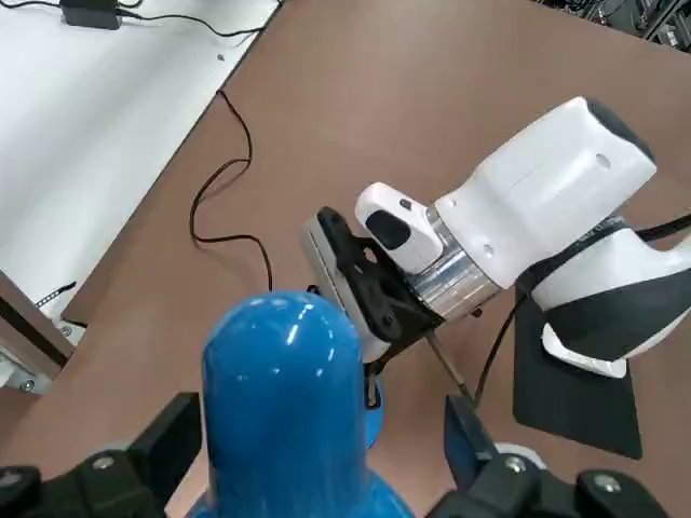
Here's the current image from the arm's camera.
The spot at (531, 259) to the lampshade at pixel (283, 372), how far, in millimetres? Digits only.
228

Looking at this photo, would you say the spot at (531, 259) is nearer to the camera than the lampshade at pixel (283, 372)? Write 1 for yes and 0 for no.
0

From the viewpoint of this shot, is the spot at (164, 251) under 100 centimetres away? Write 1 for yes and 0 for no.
1

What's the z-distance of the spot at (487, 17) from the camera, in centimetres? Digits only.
100.6

